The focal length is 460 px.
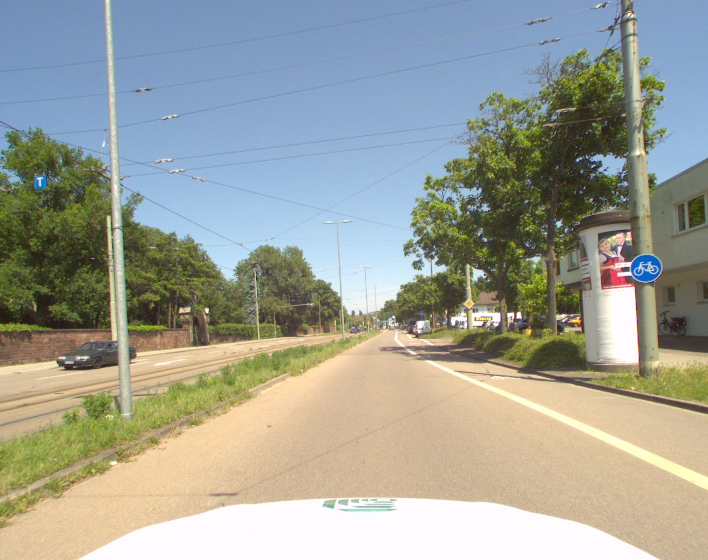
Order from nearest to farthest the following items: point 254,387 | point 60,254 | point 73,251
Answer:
point 254,387 → point 60,254 → point 73,251

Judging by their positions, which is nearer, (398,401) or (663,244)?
(398,401)

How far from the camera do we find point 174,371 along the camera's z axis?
19682mm

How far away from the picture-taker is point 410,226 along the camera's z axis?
25.3m

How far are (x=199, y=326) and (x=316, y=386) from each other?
150 ft

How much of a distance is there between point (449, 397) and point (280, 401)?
11.5 feet

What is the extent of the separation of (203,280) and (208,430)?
144 feet

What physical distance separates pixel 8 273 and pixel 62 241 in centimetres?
1242

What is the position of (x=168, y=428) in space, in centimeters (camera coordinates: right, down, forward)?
(-276, 218, 660)

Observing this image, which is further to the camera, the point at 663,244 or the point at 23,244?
the point at 23,244

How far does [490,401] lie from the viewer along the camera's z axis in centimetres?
871

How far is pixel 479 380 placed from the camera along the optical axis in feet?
38.8

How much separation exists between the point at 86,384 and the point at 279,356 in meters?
6.76

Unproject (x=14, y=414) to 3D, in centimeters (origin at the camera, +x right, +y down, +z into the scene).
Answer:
(-741, 290, 971)

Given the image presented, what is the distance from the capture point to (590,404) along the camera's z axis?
8.08 m

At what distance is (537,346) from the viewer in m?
14.6

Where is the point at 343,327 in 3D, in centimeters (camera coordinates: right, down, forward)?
(-94, 389, 3748)

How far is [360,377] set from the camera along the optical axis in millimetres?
13128

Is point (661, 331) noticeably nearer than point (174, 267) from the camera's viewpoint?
Yes

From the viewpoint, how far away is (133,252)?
48498 mm

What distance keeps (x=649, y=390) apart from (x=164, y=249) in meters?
47.7

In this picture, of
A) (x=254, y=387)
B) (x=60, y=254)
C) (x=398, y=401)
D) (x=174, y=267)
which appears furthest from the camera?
(x=174, y=267)

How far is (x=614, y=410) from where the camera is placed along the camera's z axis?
24.5 ft
